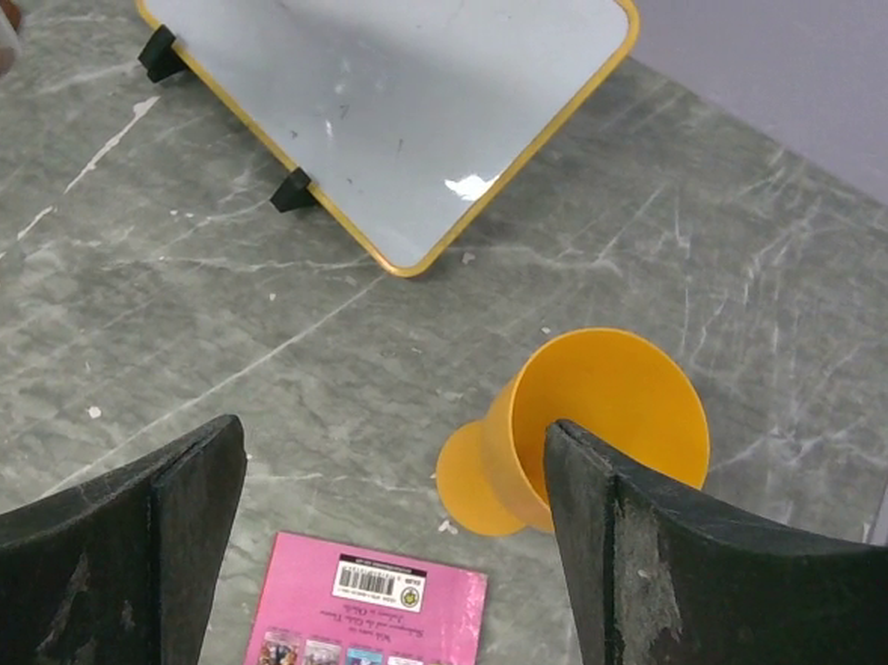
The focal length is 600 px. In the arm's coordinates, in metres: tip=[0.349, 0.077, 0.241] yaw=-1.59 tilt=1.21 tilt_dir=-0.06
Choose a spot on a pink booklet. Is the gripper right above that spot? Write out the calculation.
Pink booklet: at (364, 634)
Going straight down, the gripper lands at: (364, 502)
Offset right in the picture ≈ 0.002 m
Offset up in the picture ≈ -0.075 m
Picture right, in the arm's axes = (cos(yaw), sin(yaw)) = (cos(-1.59), sin(-1.59)) = (-0.019, -1.000)
Picture up, in the arm's axes = (-sin(yaw), cos(yaw)) = (1.000, -0.019)
Move = offset right * picture right + offset up * picture up = 0.002 * (-0.019, -1.000) + (-0.075) * (1.000, -0.019) = (-0.075, -0.001) m
Target = tip + move = (0.349, 0.077) + (-0.075, -0.001) = (0.274, 0.076) m
Length of the move = sqrt((-0.075)^2 + (-0.001)^2) = 0.075 m
Lined up (within 0.02 m)? 0.075 >= 0.02, so no
